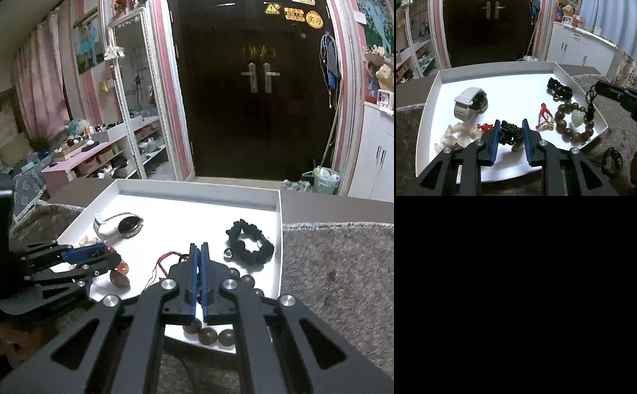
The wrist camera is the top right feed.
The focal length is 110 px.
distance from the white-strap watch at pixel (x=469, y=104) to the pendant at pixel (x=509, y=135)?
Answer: Around 0.066 metres.
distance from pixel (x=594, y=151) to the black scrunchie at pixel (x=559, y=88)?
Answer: Around 0.162 metres.
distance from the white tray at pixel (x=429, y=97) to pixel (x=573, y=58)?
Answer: Around 1.333 metres.
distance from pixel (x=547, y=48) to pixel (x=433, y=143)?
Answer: Around 1.731 metres.
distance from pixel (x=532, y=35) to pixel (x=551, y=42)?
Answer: Around 0.382 metres.
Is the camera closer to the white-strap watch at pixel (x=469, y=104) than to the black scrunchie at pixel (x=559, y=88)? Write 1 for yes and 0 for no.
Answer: 1
